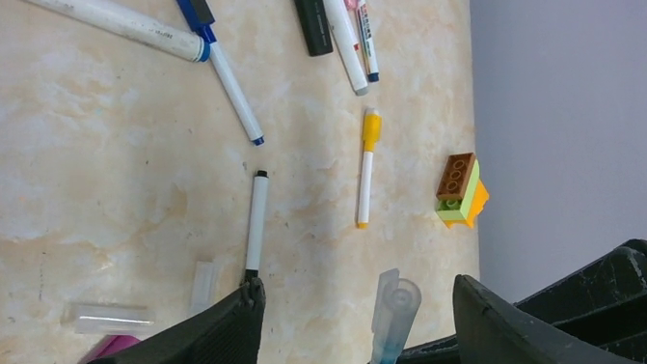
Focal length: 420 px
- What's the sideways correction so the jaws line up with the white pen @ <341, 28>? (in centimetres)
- To be in line with the white pen @ <341, 28>, the fingertips should slide 1.8 cm to the left.
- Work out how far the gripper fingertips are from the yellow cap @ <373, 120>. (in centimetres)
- The yellow cap @ <373, 120> lies roughly 27.0 cm from the fingertips.
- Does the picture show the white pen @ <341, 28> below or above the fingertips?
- In the picture, the white pen @ <341, 28> is above the fingertips.
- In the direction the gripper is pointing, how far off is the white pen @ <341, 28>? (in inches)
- Projected onto the approach axis, the distance from the fingertips to the white pen @ <341, 28> comes to 11.2 in.
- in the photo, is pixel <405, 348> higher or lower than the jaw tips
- Pixel <405, 348> is lower in the photo.
